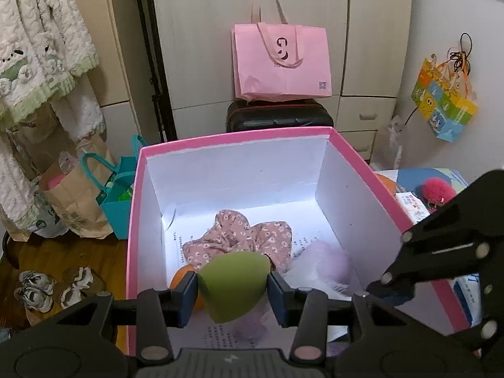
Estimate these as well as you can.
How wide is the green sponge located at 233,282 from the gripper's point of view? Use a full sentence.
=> The real-world width of the green sponge located at 233,282 is close to 4.5 centimeters.
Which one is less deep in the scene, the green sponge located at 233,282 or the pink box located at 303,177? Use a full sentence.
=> The nearer to the camera, of the green sponge located at 233,282 and the pink box located at 303,177, is the green sponge.
